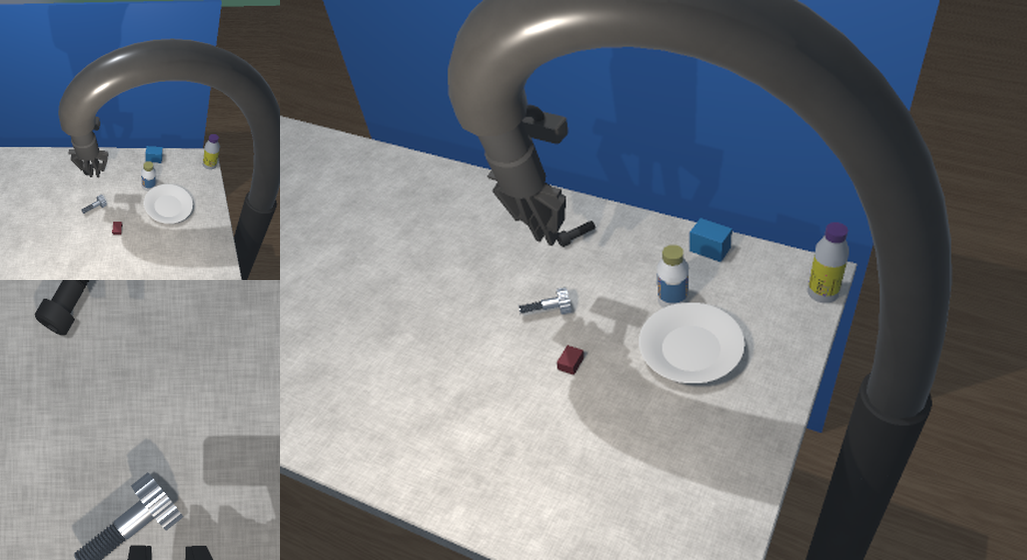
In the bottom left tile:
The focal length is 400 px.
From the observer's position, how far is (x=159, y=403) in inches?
11.58

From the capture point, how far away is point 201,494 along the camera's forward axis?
11.21 inches

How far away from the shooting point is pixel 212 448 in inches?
11.38

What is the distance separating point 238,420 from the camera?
0.29m

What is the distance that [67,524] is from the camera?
28.4 cm

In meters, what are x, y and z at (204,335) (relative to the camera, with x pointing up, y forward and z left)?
(0.061, 0.300, -0.047)

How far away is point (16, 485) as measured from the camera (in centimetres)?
28.8

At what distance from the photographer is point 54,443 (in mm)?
292

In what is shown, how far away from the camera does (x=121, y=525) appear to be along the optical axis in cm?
25.7

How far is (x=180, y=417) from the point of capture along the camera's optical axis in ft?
0.96
